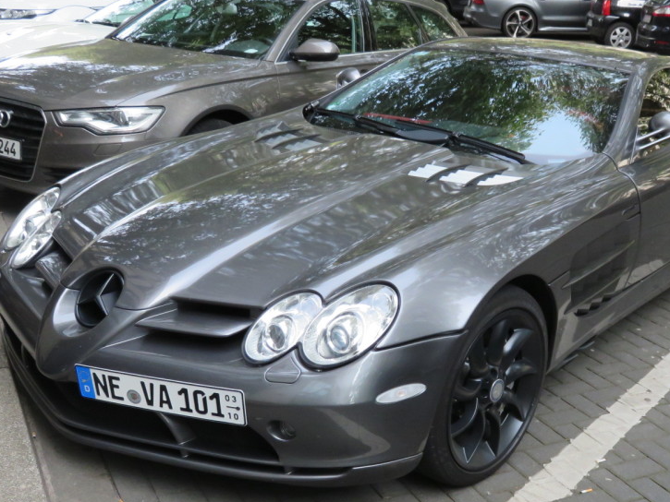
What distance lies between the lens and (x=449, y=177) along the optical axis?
3.85m

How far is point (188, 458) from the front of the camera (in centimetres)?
311

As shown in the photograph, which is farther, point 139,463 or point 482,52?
point 482,52

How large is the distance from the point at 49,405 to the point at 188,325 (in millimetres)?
673

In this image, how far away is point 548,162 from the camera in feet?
13.2

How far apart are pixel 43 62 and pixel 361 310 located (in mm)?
4462

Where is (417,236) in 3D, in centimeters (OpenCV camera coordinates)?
(28, -5, 331)

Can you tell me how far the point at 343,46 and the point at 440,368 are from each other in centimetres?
455

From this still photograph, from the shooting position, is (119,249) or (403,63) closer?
(119,249)

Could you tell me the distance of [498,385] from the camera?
340 cm

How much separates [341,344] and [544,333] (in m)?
1.00

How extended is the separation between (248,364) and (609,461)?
158 centimetres

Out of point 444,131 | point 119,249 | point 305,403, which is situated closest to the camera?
point 305,403

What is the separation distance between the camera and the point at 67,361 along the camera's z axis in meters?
3.19

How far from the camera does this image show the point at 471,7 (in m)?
20.0

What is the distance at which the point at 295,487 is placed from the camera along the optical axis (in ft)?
10.3

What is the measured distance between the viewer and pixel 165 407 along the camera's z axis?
3.02 metres

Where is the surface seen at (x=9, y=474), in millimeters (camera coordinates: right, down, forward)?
(-1126, 777, 3330)

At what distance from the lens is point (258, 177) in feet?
12.9

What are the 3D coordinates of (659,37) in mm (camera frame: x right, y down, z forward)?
(5414, -3565, 15984)

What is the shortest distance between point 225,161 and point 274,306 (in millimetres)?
1329

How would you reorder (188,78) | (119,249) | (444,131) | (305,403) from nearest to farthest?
(305,403), (119,249), (444,131), (188,78)

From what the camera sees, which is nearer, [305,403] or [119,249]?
[305,403]
